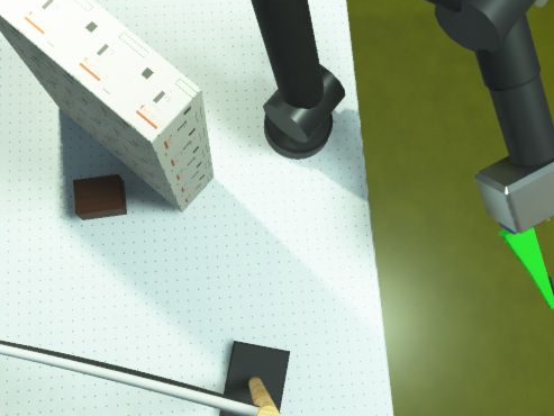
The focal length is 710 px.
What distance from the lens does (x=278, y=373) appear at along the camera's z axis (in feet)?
2.550

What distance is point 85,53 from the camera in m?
0.532

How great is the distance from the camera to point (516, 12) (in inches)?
21.16

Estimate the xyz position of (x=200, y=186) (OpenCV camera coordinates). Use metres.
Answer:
(-0.086, -0.025, 0.796)

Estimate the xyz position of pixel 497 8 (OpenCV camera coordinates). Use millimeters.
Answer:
(166, -151, 526)

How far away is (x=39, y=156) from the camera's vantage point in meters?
0.821

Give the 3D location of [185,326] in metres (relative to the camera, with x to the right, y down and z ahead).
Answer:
(-0.101, 0.131, 0.796)

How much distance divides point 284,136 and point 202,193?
117 millimetres

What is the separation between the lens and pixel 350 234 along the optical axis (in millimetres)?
824

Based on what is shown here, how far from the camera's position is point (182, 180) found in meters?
0.699

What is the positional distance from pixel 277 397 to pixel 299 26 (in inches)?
15.79

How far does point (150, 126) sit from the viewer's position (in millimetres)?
525

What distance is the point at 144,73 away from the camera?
53.2 cm

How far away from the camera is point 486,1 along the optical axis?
52.5cm
